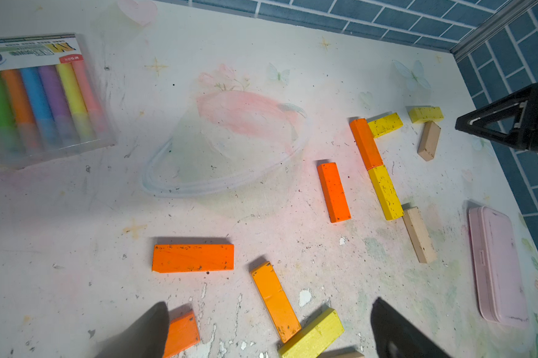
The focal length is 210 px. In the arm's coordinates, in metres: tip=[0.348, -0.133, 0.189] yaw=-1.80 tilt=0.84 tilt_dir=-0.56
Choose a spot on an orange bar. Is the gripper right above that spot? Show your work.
Orange bar: at (264, 277)
Spot straight below the gripper: (221, 274)
Gap right in the image ≈ 0.052 m
Gap up in the image ≈ -0.003 m
Image right, in the arm's axes = (cos(yaw), sin(yaw)) = (cos(-1.80), sin(-1.80)) = (-0.227, -0.974)
Image up, in the arm's axes = (-sin(yaw), cos(yaw)) = (0.974, -0.227)
Move = gap right × image right + gap up × image up = 0.052 × (-0.227, -0.974) + (-0.003) × (0.974, -0.227) = (-0.015, -0.050) m
Goal = tip + move = (0.348, -0.133) + (-0.015, -0.050) = (0.333, -0.183) m
Distance to move = √((-0.015)² + (-0.050)²) = 0.052 m
Lined up (within 0.02 m)? 0.052 ≥ 0.02, so no
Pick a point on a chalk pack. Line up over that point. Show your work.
Chalk pack: at (48, 120)
Spot straight below the gripper: (221, 274)
Gap right in the image ≈ -0.202 m
Gap up in the image ≈ 0.156 m
Image right, in the arm's axes = (cos(yaw), sin(yaw)) = (cos(-1.80), sin(-1.80)) = (-0.227, -0.974)
Image up, in the arm's axes = (-sin(yaw), cos(yaw)) = (0.974, -0.227)
Move = gap right × image right + gap up × image up = -0.202 × (-0.227, -0.974) + 0.156 × (0.974, -0.227) = (0.198, 0.161) m
Goal = tip + move = (0.348, -0.133) + (0.198, 0.161) = (0.546, 0.028) m
Distance to move = √(0.198² + 0.161²) = 0.255 m
Lined up to begin with (within 0.02 m)? 0.255 ≥ 0.02, so no
